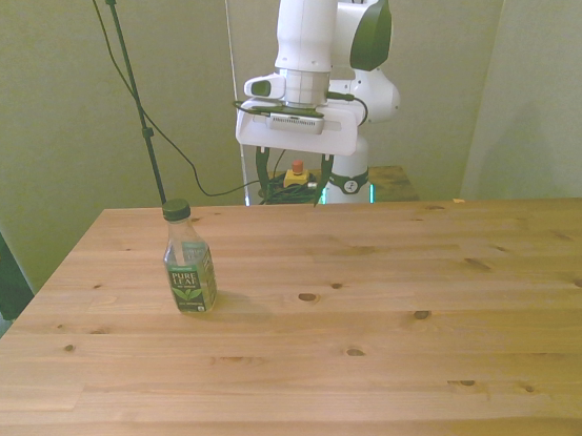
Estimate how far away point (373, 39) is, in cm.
64.0
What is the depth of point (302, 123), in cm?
66.6
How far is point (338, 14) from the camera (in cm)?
64.6
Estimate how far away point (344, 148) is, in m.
0.67
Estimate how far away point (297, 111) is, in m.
0.64
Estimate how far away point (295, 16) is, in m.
0.58
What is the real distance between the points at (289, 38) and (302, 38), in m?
0.02
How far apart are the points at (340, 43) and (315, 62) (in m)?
0.08
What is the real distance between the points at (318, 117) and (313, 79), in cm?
6.2
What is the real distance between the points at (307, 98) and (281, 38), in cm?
9.1
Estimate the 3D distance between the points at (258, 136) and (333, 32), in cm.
19.1
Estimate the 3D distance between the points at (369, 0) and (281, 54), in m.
0.20
